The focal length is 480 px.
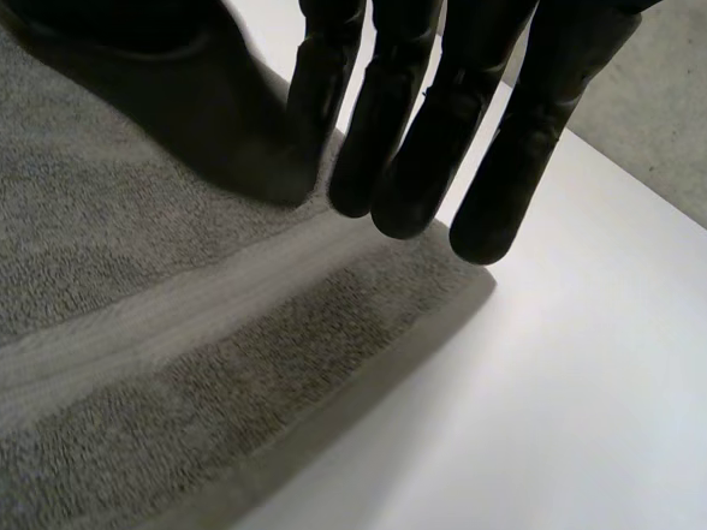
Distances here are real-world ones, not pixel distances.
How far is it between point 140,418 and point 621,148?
1.978ft

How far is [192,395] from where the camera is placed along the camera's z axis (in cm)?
19.0

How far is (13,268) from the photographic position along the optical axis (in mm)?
192

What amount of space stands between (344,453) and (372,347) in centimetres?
5.7

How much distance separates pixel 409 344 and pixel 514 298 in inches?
3.97

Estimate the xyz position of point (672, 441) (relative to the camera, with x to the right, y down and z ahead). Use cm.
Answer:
(18.5, 10.2, 28.1)

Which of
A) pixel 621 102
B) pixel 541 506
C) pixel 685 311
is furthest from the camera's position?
pixel 621 102

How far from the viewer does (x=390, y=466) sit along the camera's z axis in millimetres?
207

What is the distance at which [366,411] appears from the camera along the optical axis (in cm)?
21.8

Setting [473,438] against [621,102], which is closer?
[473,438]

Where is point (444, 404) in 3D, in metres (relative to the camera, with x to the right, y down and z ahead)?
(0.045, 0.069, 0.239)

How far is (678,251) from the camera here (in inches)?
18.82

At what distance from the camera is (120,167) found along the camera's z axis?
0.801 feet

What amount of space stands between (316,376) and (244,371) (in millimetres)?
33

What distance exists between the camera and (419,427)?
0.23 m

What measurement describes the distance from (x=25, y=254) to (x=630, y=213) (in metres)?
0.52

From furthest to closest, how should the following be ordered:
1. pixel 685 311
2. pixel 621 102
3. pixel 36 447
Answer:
pixel 621 102
pixel 685 311
pixel 36 447

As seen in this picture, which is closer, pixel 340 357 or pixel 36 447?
pixel 36 447

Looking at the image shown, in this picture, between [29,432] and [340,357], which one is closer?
[29,432]

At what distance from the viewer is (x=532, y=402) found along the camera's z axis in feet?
0.86

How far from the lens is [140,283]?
211 millimetres

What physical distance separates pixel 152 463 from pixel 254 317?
2.99 inches

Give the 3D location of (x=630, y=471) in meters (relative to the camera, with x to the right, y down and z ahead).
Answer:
(0.145, 0.108, 0.254)
